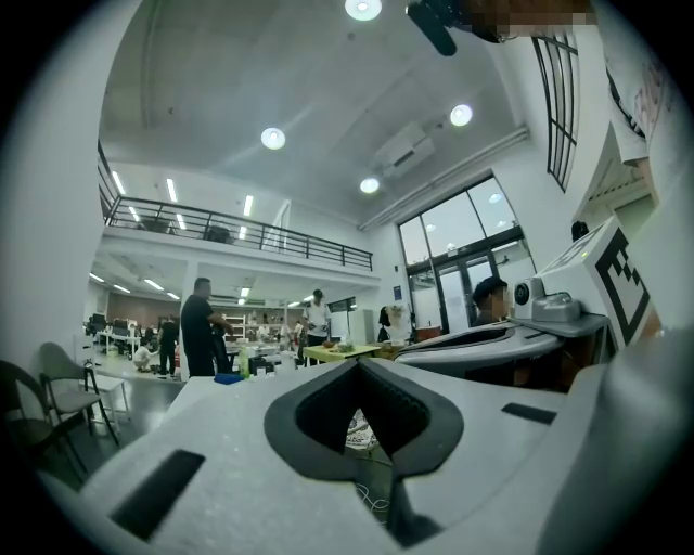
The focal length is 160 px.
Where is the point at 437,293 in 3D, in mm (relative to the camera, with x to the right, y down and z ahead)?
(2390, 446, 4355)

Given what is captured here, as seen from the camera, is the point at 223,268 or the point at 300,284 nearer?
the point at 223,268

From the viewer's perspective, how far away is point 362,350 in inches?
78.29

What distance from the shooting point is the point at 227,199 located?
15.267ft

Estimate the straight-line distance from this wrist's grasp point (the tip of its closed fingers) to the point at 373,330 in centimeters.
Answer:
589.0

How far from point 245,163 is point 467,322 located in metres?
7.255

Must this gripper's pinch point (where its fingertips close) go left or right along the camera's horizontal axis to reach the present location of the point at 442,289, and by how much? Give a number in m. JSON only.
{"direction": "right", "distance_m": 2.522}

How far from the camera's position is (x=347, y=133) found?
3427 mm

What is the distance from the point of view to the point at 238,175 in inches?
138.59

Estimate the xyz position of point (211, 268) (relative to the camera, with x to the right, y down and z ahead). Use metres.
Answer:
(-3.012, -0.198, 2.875)

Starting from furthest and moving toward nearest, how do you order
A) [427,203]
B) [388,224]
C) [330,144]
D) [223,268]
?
[388,224], [427,203], [330,144], [223,268]

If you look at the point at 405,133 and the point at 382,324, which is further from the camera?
the point at 382,324

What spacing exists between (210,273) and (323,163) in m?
4.182

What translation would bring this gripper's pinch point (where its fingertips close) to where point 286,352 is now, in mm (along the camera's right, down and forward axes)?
(-439, 438, 862)

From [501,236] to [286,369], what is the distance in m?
4.895

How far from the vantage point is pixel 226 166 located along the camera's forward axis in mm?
3224

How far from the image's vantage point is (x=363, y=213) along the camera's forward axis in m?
6.065

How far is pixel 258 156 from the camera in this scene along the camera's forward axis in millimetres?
3501

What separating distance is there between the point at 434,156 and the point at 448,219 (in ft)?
6.354

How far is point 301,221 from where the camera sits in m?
4.854

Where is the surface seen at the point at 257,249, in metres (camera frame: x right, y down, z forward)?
(-2.107, -0.612, 3.300)

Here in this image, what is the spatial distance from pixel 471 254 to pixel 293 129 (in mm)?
5537

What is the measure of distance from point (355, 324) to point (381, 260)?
2.488 m

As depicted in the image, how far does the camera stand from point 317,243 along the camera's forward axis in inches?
188.59

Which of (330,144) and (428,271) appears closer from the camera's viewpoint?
(330,144)

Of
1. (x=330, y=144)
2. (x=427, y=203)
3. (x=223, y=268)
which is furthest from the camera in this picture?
(x=427, y=203)

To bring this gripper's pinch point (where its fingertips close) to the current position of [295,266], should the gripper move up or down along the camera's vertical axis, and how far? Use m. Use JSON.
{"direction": "up", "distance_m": 0.333}
